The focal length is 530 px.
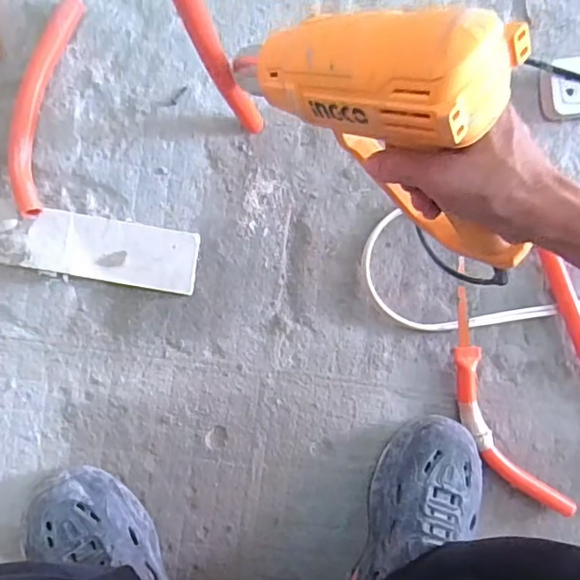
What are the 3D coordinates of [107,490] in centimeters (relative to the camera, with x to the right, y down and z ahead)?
(-18.5, 20.3, 50.5)

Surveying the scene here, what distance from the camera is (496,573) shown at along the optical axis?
0.383 m

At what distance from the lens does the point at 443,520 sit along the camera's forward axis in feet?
1.721

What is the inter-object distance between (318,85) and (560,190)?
168mm

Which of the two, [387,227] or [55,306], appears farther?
[387,227]

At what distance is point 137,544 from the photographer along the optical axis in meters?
0.490

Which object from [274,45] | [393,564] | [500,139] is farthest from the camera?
[393,564]

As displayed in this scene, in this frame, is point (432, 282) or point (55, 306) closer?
point (55, 306)

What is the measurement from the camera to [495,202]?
34.8cm

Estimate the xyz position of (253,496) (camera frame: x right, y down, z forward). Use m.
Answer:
(-0.040, 0.228, 0.552)

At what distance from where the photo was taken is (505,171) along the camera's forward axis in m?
0.343

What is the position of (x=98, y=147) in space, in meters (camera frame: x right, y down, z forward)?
(-0.195, -0.140, 0.557)

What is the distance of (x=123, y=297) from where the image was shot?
552 mm

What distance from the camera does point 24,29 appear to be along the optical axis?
55.4 centimetres

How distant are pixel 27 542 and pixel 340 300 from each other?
1.331 feet

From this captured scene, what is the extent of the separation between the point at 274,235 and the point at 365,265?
0.103 m

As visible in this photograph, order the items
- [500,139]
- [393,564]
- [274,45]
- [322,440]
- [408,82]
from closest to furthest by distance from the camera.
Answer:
[408,82], [500,139], [274,45], [393,564], [322,440]

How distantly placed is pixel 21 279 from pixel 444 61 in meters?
0.432

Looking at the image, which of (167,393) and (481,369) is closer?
(167,393)

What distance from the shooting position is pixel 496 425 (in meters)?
0.609

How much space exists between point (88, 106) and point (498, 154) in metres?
0.409

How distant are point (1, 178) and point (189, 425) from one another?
0.310 metres

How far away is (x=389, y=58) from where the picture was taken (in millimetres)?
328
